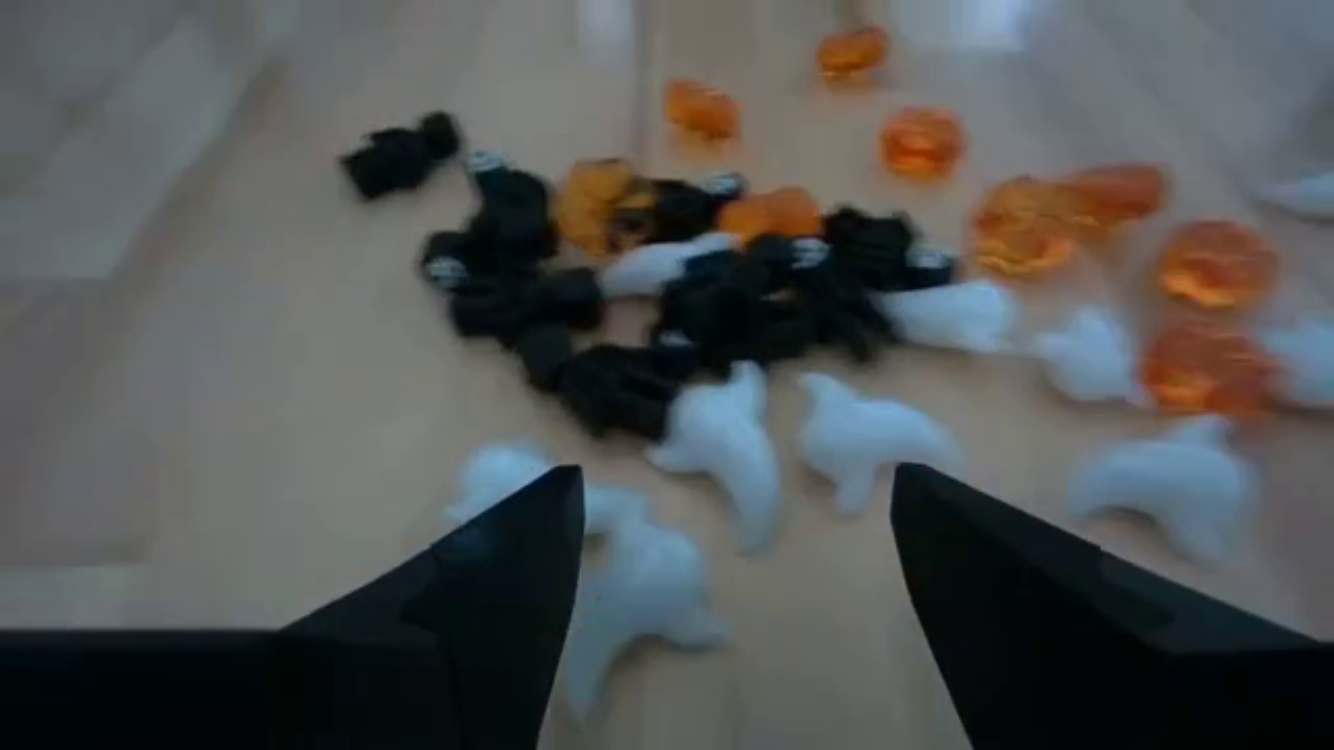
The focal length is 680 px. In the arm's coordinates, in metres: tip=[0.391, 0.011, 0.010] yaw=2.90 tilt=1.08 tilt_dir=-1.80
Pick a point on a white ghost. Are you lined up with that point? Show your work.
White ghost: at (1174, 478)
Where the gripper would land if lowered straight down: (733, 545)
Offset right in the image ≈ 0.079 m
Offset up in the image ≈ 0.007 m
Image right, in the arm's axes = (cos(yaw), sin(yaw)) = (cos(2.90), sin(2.90)) = (-0.971, 0.239)
Image up, in the arm's axes = (-sin(yaw), cos(yaw)) = (-0.239, -0.971)
Move = offset right * image right + offset up * image up = 0.079 * (-0.971, 0.239) + 0.007 * (-0.239, -0.971) = (-0.078, 0.012) m
New position = tip + move = (0.391, 0.011) + (-0.078, 0.012) = (0.313, 0.023) m
Length of the move = sqrt((-0.078)^2 + 0.012^2) = 0.079 m
Lined up (within 0.02 m)? 0.079 >= 0.02, so no
